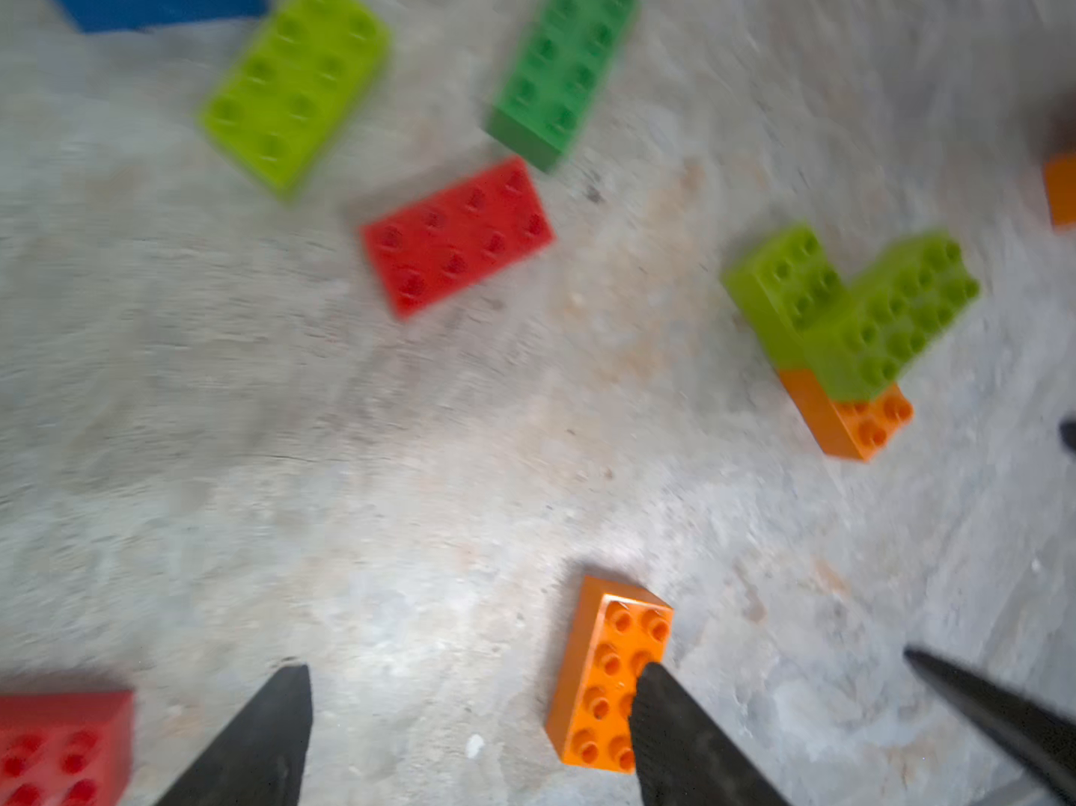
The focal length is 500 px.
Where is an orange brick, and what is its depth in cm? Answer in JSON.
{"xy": [624, 619], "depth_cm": 19.5}
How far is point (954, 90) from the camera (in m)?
0.234
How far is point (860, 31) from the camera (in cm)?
22.4
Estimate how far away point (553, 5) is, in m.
0.174
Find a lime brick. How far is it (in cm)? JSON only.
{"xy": [285, 99], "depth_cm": 15.8}
